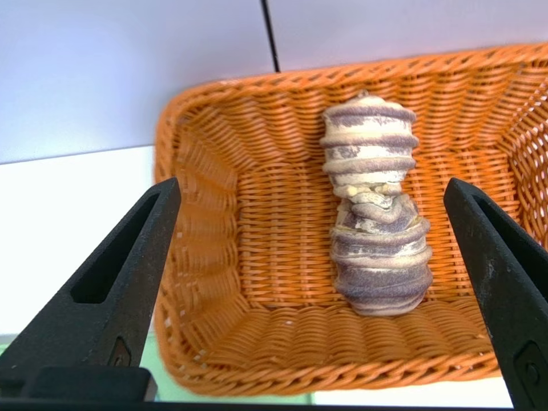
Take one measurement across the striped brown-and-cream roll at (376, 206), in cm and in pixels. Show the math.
Actual span: about 15.0 cm
Edges: (366, 93), (387, 315)
Span in the image = sqrt((387 - 366)^2 + (315 - 93)^2) = 223 px
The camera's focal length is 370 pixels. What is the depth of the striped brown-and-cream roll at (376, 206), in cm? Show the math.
Depth = focal length * actual span / span in the image = 370 * 15.0 / 223 = 24.9 cm
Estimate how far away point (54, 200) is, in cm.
35.3
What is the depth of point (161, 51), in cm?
23.2
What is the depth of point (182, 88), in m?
0.272
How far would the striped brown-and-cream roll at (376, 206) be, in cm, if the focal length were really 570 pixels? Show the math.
Depth = focal length * actual span / span in the image = 570 * 15.0 / 223 = 38.3 cm
